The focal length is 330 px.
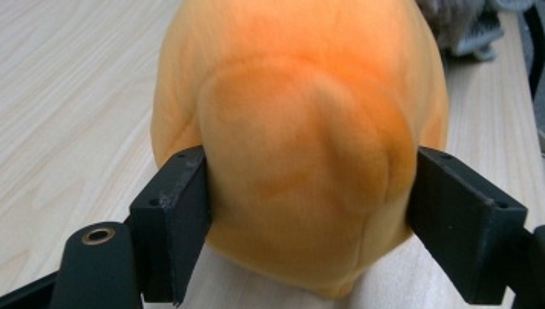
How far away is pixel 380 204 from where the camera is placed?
7.7cm

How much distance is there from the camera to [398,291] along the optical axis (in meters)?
0.141

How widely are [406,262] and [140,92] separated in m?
0.190

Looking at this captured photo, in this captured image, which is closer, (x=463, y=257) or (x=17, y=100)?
(x=463, y=257)

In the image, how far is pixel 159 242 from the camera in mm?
67

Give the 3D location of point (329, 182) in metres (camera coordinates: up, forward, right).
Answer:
(-0.006, 0.076, 0.013)

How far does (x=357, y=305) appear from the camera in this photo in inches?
5.46

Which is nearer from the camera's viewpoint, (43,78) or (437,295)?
(437,295)

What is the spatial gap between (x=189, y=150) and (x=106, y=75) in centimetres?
18.2

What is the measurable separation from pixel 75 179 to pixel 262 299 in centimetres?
12.2

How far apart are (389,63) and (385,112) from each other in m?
0.013

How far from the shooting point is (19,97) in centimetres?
22.8

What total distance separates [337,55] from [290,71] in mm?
11

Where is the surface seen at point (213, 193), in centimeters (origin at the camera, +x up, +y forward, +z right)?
(-1.0, 8.9, -1.5)

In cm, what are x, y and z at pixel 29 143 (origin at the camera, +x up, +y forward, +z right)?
(0.7, 20.3, -14.6)

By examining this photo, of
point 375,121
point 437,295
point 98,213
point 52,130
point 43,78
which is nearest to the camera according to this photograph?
point 375,121

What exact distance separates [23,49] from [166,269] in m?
0.279

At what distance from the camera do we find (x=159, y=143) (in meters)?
0.109

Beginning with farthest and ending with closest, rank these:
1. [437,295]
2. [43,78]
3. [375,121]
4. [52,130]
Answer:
[43,78] > [52,130] > [437,295] > [375,121]

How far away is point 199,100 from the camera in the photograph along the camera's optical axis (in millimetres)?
86

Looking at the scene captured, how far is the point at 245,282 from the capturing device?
0.147 metres

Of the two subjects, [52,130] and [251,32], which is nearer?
[251,32]

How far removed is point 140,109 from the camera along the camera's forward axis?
214 mm
